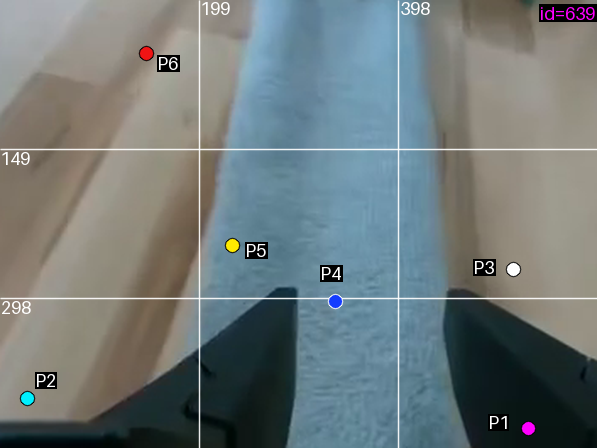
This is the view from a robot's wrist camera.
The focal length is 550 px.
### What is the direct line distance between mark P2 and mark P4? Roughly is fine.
approximately 0.09 metres

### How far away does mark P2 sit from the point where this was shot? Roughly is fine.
approximately 0.15 metres

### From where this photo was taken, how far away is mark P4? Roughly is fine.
approximately 0.17 metres

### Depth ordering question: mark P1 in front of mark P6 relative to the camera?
yes

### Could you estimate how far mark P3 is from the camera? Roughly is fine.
approximately 0.19 metres

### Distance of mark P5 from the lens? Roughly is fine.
approximately 0.18 metres

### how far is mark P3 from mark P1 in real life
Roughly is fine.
approximately 0.13 metres

